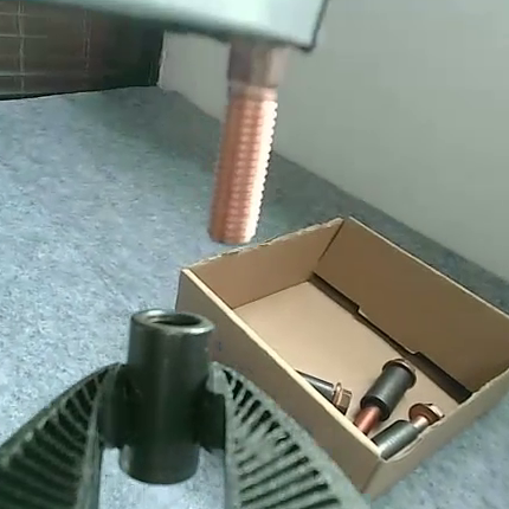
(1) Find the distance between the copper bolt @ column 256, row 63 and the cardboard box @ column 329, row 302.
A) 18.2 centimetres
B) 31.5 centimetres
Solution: B
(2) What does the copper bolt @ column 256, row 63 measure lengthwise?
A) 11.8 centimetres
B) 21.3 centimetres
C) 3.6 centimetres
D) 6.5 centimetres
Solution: C
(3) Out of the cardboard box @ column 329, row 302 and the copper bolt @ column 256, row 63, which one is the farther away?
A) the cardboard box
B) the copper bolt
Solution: A
